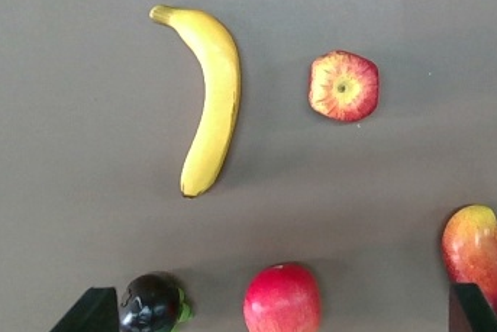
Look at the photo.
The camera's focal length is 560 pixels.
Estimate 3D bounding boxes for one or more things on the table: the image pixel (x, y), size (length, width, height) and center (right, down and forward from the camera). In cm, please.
- yellow banana: [213, 45]; [18.2, 7.7, 3.5]; [-4.1, -6.9, 55.8] cm

